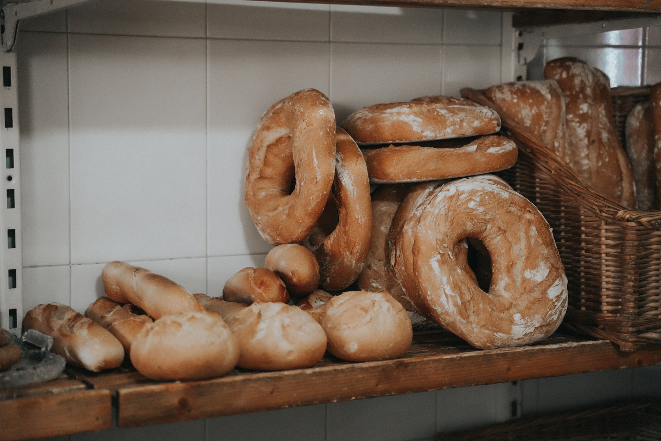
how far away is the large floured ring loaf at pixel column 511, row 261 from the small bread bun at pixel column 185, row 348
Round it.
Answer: 0.4m
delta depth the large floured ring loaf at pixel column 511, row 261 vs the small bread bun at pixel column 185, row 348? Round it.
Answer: 0.2m
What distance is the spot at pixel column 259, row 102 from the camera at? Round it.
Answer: 1.4m
